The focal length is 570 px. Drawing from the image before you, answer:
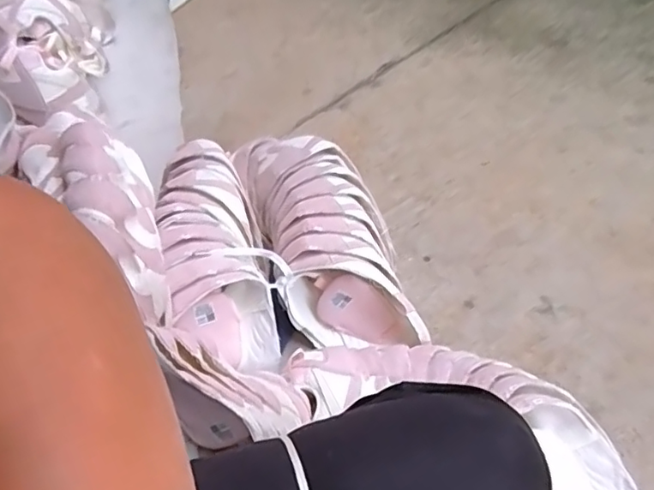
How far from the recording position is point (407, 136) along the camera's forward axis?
3.412ft

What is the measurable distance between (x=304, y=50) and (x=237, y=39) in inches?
5.84

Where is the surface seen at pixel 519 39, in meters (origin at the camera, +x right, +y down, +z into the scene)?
(0.413, -0.439, 1.215)

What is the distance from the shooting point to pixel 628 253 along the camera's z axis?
91.2cm

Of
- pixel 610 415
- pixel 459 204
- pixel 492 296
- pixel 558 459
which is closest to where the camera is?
pixel 558 459

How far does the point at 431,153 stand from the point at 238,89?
15.14 inches

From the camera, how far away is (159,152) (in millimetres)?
1076

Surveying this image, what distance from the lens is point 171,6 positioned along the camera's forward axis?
123.4 cm

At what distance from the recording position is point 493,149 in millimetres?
1026

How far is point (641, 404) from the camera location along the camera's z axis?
2.527 feet

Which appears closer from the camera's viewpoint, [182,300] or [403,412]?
[403,412]

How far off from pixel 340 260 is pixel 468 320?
0.242m

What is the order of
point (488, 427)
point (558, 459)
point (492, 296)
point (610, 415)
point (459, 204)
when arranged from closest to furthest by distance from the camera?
point (488, 427) < point (558, 459) < point (610, 415) < point (492, 296) < point (459, 204)

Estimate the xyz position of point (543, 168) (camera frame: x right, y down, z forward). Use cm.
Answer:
(38.3, -13.6, 100.7)

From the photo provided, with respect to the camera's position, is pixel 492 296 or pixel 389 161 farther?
pixel 389 161

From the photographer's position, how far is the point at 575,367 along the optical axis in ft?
2.614

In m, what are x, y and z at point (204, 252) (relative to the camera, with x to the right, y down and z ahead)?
(-0.154, 0.009, 0.712)

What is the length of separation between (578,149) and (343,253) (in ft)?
1.899

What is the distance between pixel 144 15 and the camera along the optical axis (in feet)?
3.874

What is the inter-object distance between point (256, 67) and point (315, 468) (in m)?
0.937

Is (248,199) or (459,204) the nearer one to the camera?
(248,199)

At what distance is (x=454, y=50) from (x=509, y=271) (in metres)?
0.549

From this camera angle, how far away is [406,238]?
2.988 feet
